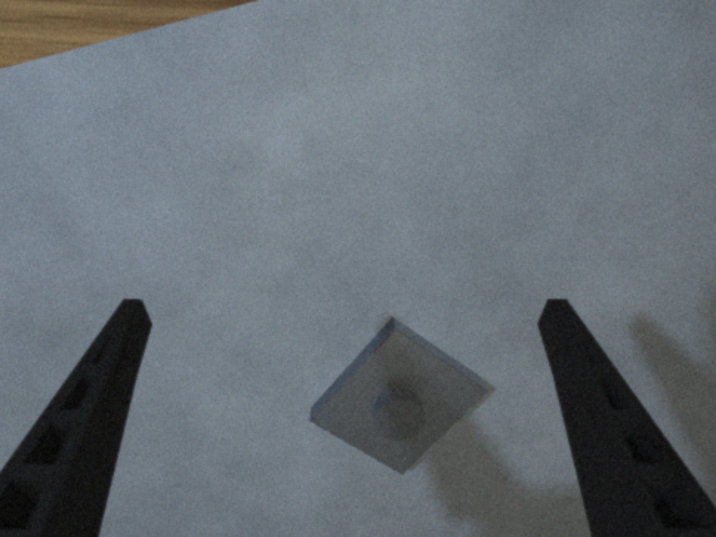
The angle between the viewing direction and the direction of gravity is 25 deg.
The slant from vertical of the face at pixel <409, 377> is 90 deg.
